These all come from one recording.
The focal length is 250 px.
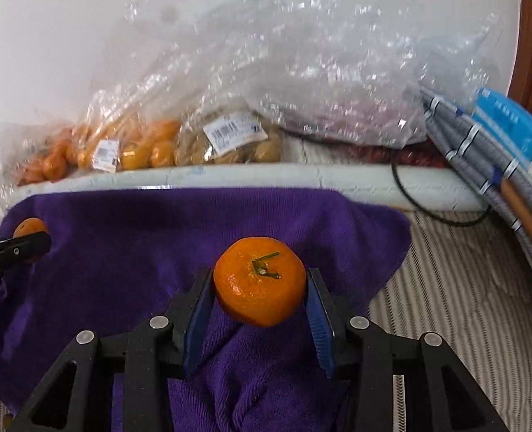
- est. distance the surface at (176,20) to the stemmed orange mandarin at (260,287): 31.1 cm.
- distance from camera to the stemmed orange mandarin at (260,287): 10.2 cm.
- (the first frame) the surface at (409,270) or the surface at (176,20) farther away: The surface at (176,20).
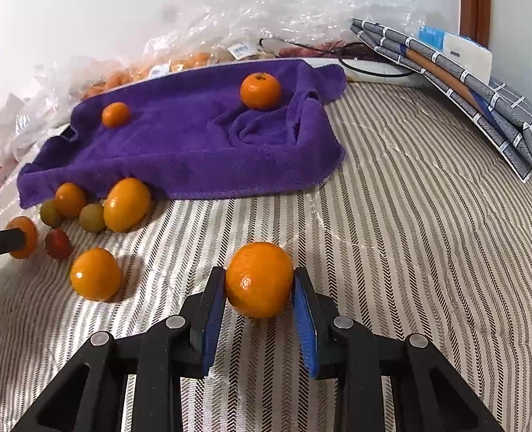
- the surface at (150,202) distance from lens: 17.5 cm.
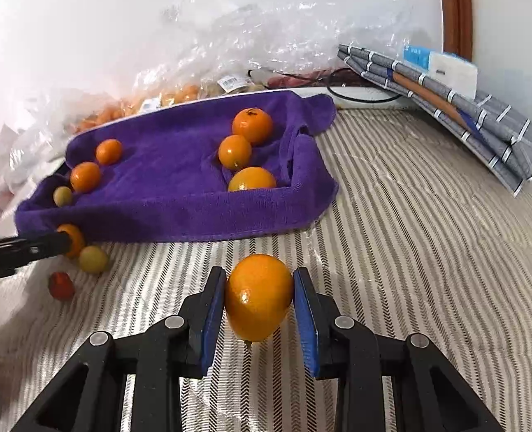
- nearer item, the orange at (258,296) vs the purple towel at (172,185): The orange.
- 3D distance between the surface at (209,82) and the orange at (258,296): 38.6 cm.
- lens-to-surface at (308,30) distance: 34.6 cm.
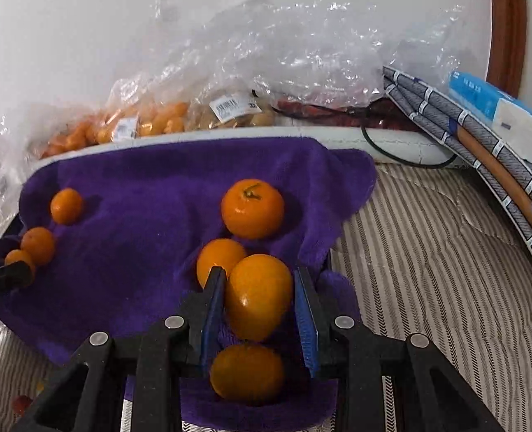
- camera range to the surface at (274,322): 10.5 cm.
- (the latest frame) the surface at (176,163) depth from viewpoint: 23.1 cm.
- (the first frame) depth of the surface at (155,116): 25.9 cm.
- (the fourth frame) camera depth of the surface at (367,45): 23.8 cm.
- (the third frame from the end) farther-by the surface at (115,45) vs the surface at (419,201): 23.7 cm.
